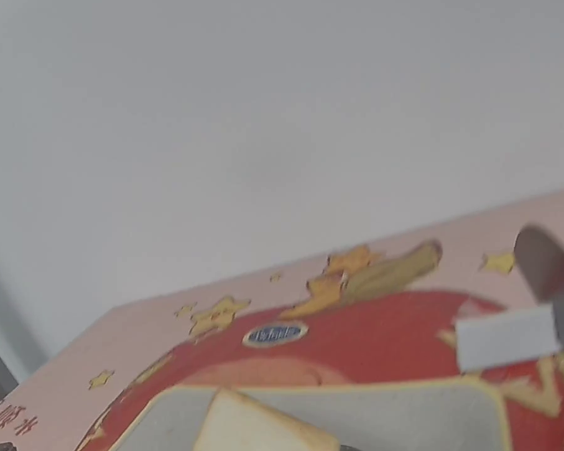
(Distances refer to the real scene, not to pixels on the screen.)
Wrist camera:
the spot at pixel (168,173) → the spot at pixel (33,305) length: 60.9 cm
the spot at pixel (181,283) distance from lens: 53.2 cm
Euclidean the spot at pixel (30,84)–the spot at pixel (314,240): 57.4 cm
